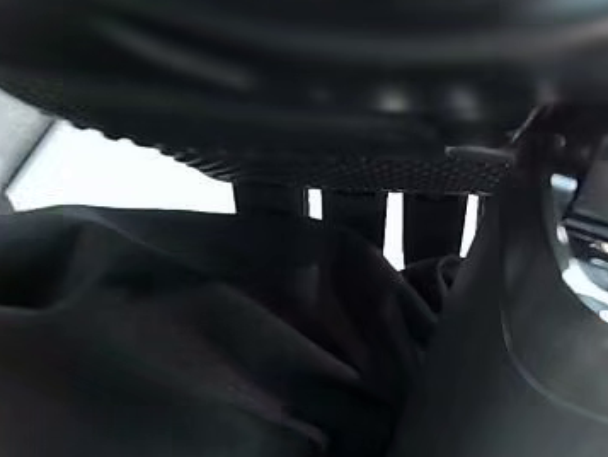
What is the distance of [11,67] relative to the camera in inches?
2.59

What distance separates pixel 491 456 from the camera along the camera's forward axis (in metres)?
0.061

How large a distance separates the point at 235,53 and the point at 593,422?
0.185 ft

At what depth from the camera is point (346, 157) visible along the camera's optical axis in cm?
7.5

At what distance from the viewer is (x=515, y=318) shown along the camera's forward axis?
0.056 meters

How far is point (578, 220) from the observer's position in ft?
0.189

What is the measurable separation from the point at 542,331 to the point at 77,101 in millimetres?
59

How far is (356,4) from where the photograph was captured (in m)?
0.049

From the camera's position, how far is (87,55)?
0.201ft

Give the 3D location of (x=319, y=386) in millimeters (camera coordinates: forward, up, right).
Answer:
(81, -25, 2)

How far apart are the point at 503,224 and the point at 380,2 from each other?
0.093 ft

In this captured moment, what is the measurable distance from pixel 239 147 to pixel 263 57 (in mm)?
17

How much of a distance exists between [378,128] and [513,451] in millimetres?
44

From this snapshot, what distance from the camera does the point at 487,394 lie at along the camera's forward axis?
0.061m

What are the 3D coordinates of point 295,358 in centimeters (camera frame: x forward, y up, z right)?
(8.3, -2.1, -0.1)

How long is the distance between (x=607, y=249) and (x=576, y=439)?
2.4 centimetres

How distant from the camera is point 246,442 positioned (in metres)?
0.076

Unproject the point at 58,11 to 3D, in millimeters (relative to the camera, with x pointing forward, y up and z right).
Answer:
(57, 20, -22)
